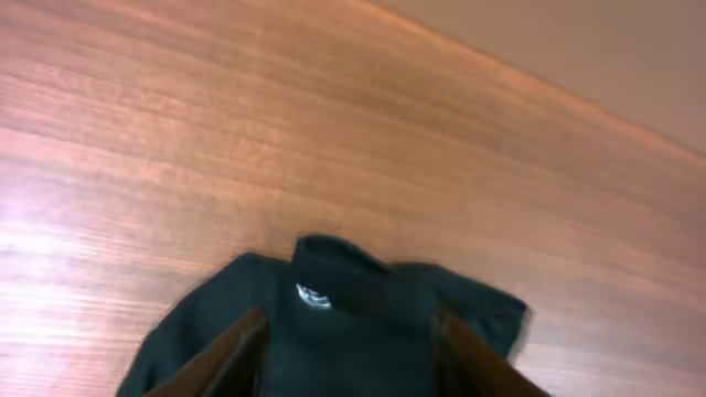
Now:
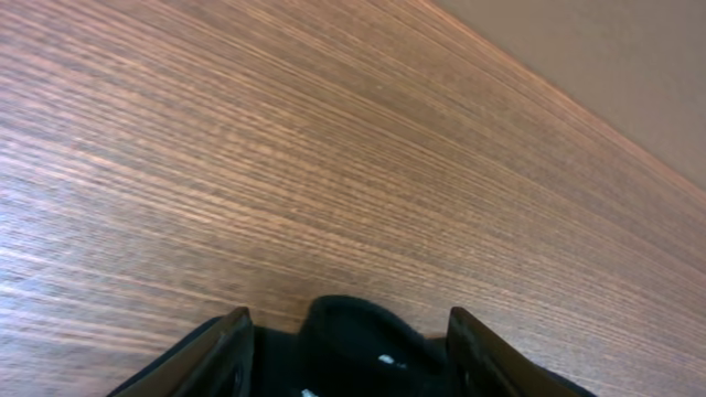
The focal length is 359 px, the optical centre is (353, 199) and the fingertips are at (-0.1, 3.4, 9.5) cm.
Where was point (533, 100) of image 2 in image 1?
[481, 80]
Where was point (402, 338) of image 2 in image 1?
[364, 259]
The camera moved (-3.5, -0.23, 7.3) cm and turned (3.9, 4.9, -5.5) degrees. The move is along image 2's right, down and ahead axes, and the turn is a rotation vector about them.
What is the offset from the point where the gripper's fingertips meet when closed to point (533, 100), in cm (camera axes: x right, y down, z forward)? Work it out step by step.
Same point in image 1: (481, 80)
Lens distortion: small
Corrected for the turn = (481, 80) rotated by (-3.9, -4.9, 5.5) degrees = (454, 120)
Shift in x = 454 - 533 = -79 px
Pixels from centre = 454 - 353 = 101 px
Depth = (focal length × move right - pixels from centre × move ahead) / shift = (359 × (-3.5) - 101 × 7.3) / (-79) = (-1256.5 - 737.3) / (-79) = -1993.8 / (-79) = 25.2 cm
Right of the camera = (x - centre x) × depth / focal length = (533 - 353) × 25.2 / 359 = 12.6 cm
Down from the camera = (y - centre y) × depth / focal length = (100 - 199) × 25.2 / 359 = -6.9 cm
Offset = (right, down, depth) - fingertips = (12.6, -6.9, 25.2) - (-0.1, 3.4, 9.5) = (12.7, -10.3, 15.7) cm
Between the fingers? no
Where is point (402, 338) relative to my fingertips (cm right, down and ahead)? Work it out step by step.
Same point in image 1: (364, 259)
Lens distortion: small
Corrected for the turn = (364, 259) rotated by (-3.9, -4.9, 5.5) degrees = (326, 284)
Shift in x = 326 - 402 = -76 px
Pixels from centre = 326 - 353 = -27 px
Depth = (focal length × move right - pixels from centre × move ahead) / shift = (359 × (-3.5) - (-27) × 7.3) / (-76) = (-1256.5 - (-197.1)) / (-76) = -1059.4 / (-76) = 13.9 cm
Right of the camera = (x - centre x) × depth / focal length = (402 - 353) × 13.9 / 359 = 1.9 cm
Down from the camera = (y - centre y) × depth / focal length = (338 - 199) × 13.9 / 359 = 5.4 cm
Offset = (right, down, depth) - fingertips = (1.9, 5.4, 13.9) - (-0.1, 3.4, 9.5) = (2.0, 2.0, 4.4) cm
Between the fingers? no
